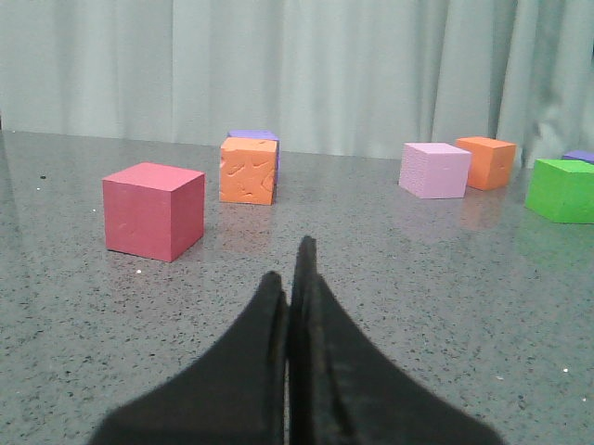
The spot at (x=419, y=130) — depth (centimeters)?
78.2
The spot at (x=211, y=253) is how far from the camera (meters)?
0.386
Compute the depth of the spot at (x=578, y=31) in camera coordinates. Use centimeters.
72.4
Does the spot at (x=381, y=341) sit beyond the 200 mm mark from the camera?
yes
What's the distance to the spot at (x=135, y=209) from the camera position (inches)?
14.1
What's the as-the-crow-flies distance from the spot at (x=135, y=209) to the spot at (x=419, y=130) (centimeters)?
55.7
